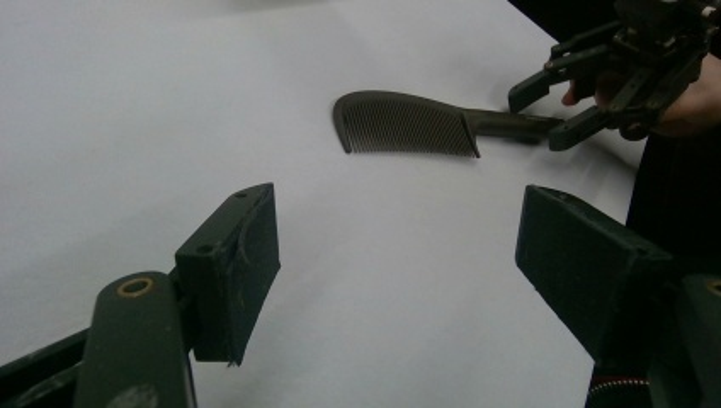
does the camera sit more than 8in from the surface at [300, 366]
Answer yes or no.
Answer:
No.
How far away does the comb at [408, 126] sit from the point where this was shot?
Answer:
About 251mm.
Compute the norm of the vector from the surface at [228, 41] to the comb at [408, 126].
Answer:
About 127mm.
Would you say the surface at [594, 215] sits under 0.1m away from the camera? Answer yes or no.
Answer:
Yes.
